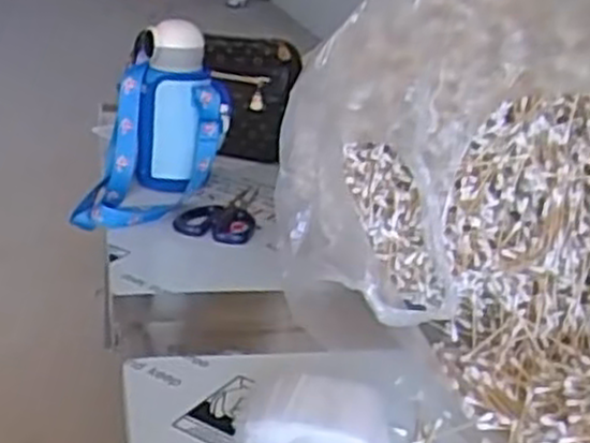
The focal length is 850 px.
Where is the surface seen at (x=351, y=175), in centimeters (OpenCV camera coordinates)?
(5.4, -4.5, 82.7)

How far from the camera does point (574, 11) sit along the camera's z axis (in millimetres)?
771

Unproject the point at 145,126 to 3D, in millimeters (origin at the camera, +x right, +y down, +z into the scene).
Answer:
(-185, -118, 1053)

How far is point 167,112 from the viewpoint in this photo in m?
1.047

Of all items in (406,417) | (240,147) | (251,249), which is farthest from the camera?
(240,147)

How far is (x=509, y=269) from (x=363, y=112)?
19.7 centimetres

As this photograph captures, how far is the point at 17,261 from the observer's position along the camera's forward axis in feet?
6.515

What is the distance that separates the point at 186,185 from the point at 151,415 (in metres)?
0.469

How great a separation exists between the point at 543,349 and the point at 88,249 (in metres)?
1.447

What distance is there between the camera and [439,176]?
0.755 metres

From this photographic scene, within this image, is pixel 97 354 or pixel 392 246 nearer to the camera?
pixel 392 246

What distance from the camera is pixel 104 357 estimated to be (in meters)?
1.536

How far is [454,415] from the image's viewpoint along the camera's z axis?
0.668 m

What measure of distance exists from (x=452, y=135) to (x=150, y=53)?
44.4 centimetres

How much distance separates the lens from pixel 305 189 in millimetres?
788

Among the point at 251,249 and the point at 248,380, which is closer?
the point at 248,380

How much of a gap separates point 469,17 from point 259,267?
12.78 inches

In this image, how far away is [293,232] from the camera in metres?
0.796

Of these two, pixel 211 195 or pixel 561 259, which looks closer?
pixel 561 259

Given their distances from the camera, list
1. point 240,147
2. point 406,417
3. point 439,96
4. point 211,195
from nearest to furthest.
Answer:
point 406,417 → point 439,96 → point 211,195 → point 240,147

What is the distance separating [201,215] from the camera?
3.305 ft

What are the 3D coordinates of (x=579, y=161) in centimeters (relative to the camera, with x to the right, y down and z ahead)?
(25.3, -5.4, 76.4)

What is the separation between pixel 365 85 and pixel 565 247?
0.241 m
